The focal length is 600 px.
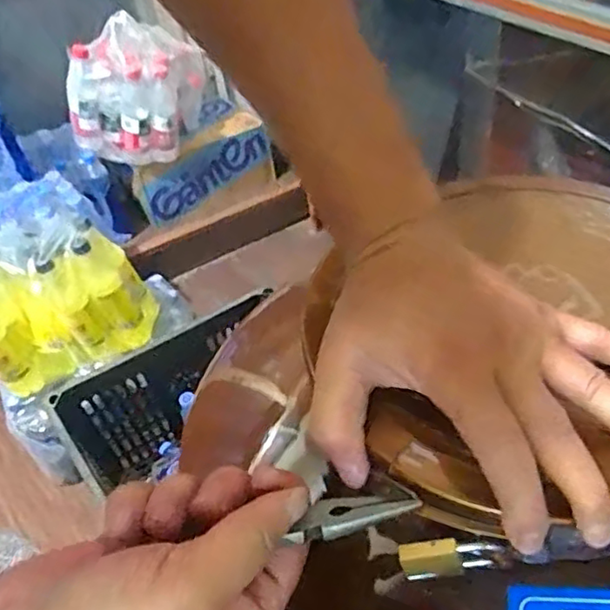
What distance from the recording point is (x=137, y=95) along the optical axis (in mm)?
1656

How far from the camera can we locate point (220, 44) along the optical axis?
0.964 feet

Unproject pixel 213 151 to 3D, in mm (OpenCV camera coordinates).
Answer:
(-243, -418, 1909)

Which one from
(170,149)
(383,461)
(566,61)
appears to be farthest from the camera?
(170,149)

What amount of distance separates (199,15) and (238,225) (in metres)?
1.62

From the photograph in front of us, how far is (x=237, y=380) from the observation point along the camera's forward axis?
0.62 m

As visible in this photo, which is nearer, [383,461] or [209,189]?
[383,461]

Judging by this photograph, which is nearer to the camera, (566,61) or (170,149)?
(566,61)

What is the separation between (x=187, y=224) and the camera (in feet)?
6.24

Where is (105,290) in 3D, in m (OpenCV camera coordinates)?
(-0.351, -0.011, 1.181)

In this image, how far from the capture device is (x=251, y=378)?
2.021 feet

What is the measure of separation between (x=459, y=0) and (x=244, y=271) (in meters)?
0.98

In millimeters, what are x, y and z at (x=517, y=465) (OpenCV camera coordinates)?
(81, 61, 209)

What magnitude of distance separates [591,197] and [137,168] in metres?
1.63

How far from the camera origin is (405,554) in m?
0.23

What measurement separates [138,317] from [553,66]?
2.874 feet

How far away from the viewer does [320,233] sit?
1.90m

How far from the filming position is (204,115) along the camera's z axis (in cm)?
206.1

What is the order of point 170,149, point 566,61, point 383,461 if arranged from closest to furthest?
point 383,461, point 566,61, point 170,149

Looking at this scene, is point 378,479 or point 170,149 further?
point 170,149

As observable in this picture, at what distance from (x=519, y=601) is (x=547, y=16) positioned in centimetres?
94.8

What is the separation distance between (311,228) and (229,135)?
0.34 meters

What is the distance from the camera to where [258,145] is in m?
1.91
